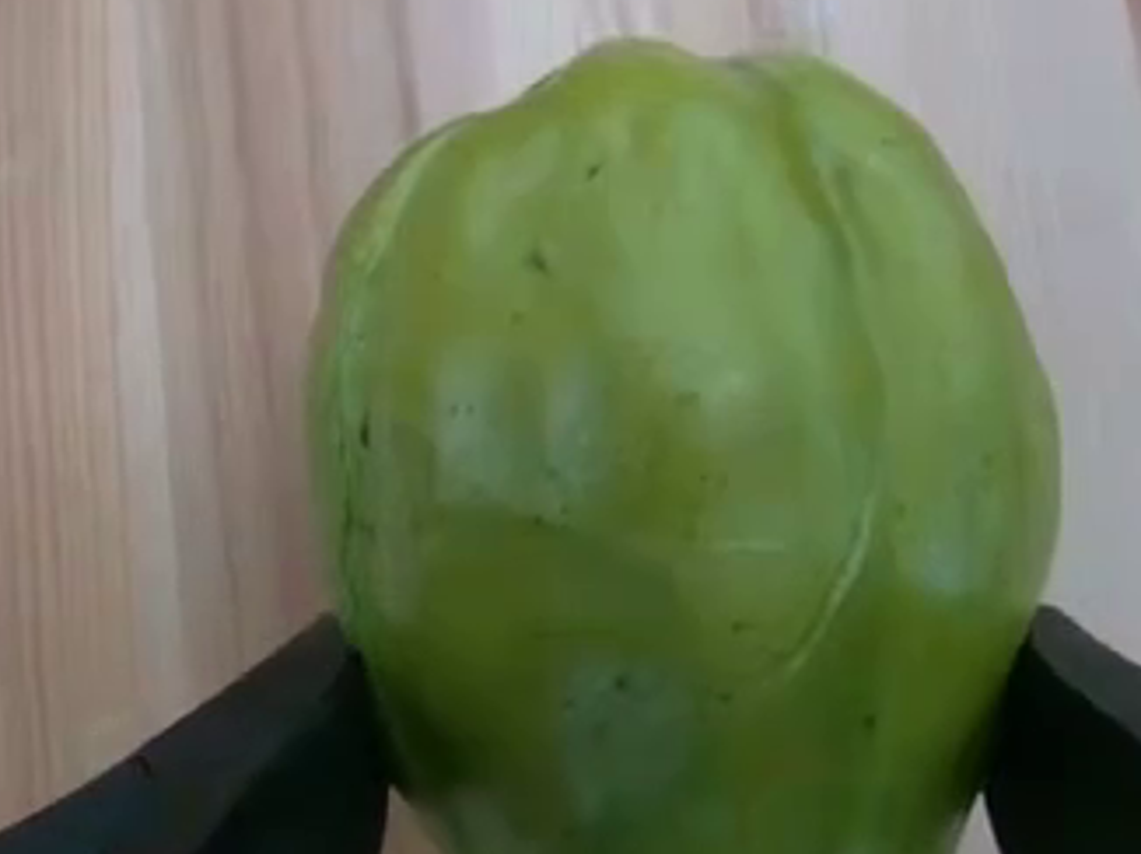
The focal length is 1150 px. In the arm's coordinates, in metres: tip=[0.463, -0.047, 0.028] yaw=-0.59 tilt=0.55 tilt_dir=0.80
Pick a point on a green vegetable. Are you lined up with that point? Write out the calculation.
Green vegetable: at (684, 498)
Where the gripper would land: (685, 670)
Error right in the picture ≈ -0.006 m
Error up in the picture ≈ 0.011 m
Picture right, in the arm's axes = (cos(yaw), sin(yaw)) = (cos(-0.59), sin(-0.59)) = (0.831, -0.556)
Picture up, in the arm's axes = (-sin(yaw), cos(yaw)) = (0.556, 0.831)
Move = error right · picture right + error up · picture up = -0.006 · (0.831, -0.556) + 0.011 · (0.556, 0.831) = (0.001, 0.012) m
Target = tip + move = (0.463, -0.047) + (0.001, 0.012) = (0.464, -0.035) m
Distance to move = √(0.001² + 0.012²) = 0.012 m
Lined up (within 0.02 m)? 0.012 < 0.02, so yes
